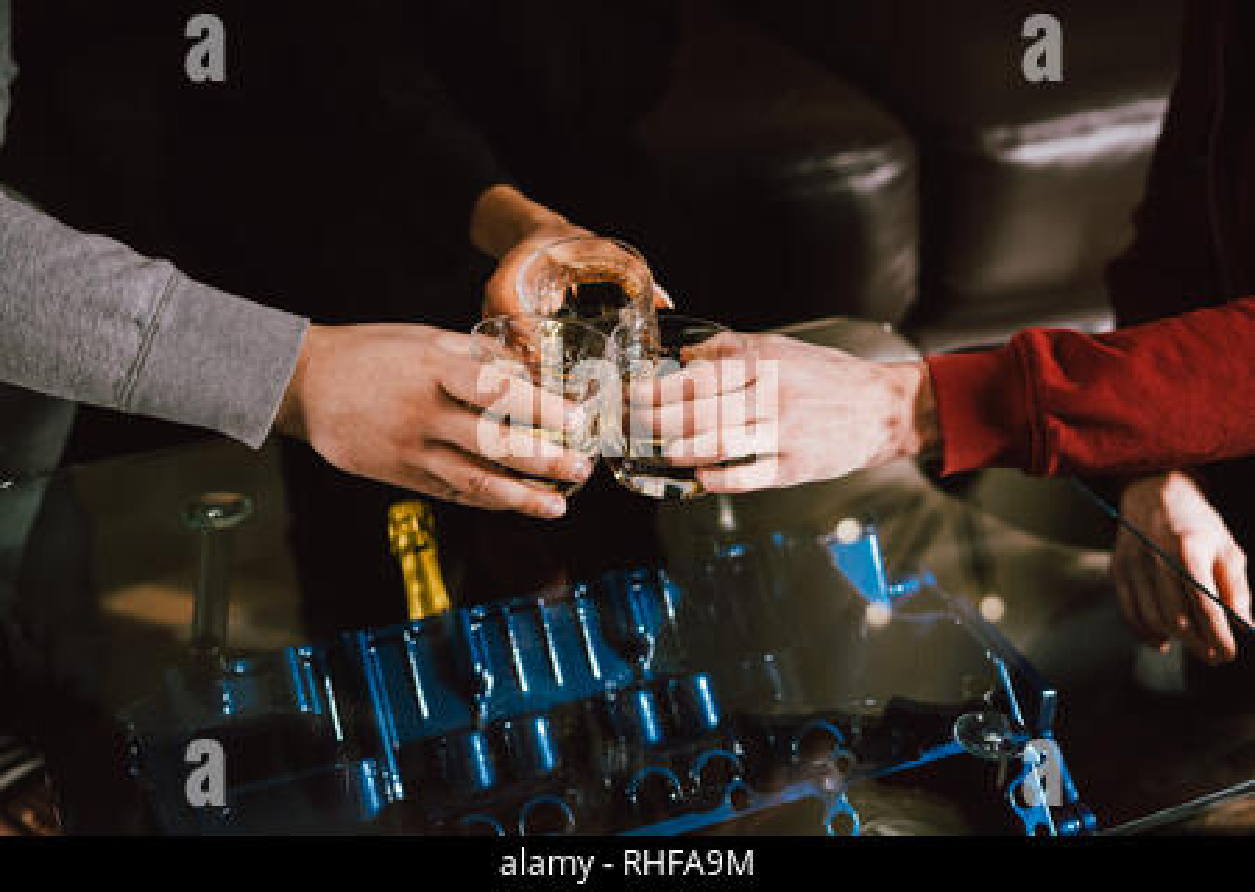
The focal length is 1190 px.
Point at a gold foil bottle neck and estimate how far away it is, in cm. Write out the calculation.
Position in the image: (416, 558)
Edge pixels: (405, 503), (430, 614)
Size in pixels = √((430 − 405)² + (614 − 503)²) = 114 px
Real size ≈ 6.8 cm
Distance = focal length × real size ÷ size in pixels = 1190 × 6.8 ÷ 114 = 71.0 cm
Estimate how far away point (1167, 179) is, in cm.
86.2
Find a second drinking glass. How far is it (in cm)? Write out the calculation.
Position in the image: (548, 372)
Edge pixels: (520, 316), (581, 483)
Size in pixels = √((581 − 520)² + (483 − 316)²) = 178 px
Real size ≈ 8.8 cm
Distance = focal length × real size ÷ size in pixels = 1190 × 8.8 ÷ 178 = 58.8 cm
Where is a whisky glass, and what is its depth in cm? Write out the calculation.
Position in the image: (634, 433)
Edge pixels: (642, 494), (659, 313)
Size in pixels = √((659 − 642)² + (494 − 313)²) = 182 px
Real size ≈ 9.3 cm
Distance = focal length × real size ÷ size in pixels = 1190 × 9.3 ÷ 182 = 60.8 cm
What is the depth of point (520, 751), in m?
0.602
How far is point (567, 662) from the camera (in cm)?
64.6
